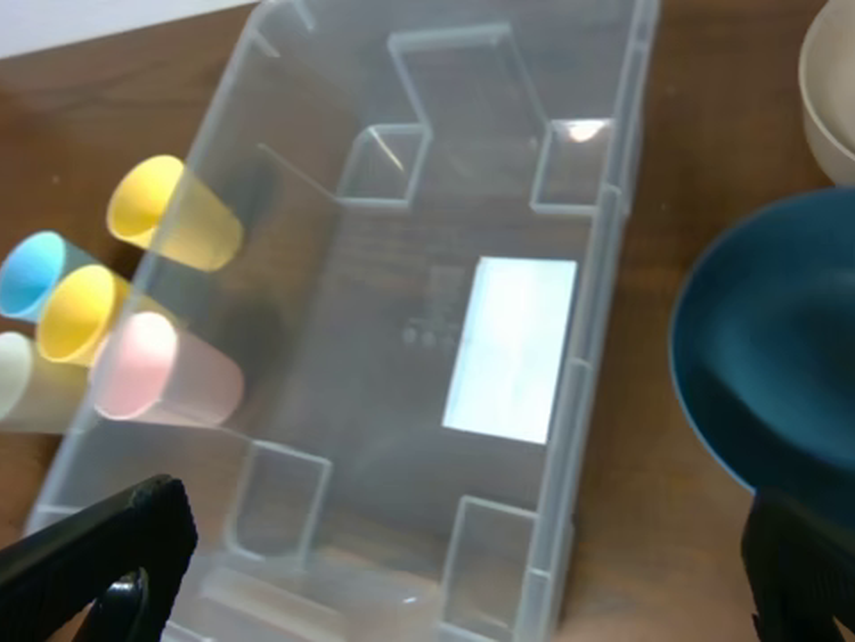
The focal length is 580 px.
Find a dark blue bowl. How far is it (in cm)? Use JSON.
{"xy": [854, 327], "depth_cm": 31.4}
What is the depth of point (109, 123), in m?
0.652
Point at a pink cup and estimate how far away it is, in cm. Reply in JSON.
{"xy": [170, 382], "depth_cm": 37.4}
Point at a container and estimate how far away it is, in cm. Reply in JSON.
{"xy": [415, 154], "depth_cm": 46.2}
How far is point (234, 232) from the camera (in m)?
0.389
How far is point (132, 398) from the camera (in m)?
0.350
